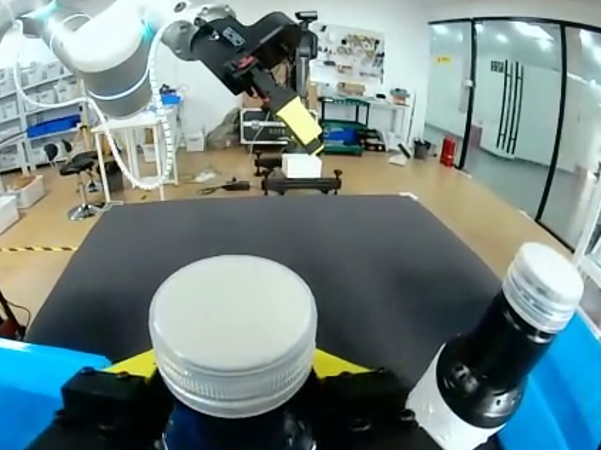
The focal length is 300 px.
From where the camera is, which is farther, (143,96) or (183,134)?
(183,134)

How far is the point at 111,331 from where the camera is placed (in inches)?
10.46

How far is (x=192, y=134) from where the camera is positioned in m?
3.658

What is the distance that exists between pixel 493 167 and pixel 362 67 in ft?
7.652

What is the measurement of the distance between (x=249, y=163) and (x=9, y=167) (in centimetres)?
348.9

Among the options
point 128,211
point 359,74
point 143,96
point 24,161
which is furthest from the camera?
point 359,74

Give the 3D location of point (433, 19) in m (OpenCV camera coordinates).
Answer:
(2.384, -3.402, 3.802)

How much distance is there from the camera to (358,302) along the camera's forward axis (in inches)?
14.18

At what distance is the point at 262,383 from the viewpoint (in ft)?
0.218

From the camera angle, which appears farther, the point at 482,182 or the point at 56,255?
the point at 482,182

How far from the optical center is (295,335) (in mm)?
71

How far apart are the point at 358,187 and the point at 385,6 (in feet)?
10.598

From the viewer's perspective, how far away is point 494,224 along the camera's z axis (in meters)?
2.455

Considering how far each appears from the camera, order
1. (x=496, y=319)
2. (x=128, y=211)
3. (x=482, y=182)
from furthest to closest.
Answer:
(x=482, y=182) → (x=128, y=211) → (x=496, y=319)

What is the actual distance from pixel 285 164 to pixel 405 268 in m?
2.144

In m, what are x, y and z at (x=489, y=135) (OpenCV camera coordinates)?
(2.622, -1.220, 3.403)

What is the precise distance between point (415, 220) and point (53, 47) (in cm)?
75.9

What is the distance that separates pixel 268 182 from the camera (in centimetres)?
240.0

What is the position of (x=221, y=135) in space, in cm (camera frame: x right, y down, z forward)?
(-99.5, -117.2, 371.3)

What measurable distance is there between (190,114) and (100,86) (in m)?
3.810

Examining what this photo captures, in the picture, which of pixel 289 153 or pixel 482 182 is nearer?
pixel 289 153

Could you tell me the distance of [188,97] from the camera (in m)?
3.573

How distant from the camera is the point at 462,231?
226.9cm
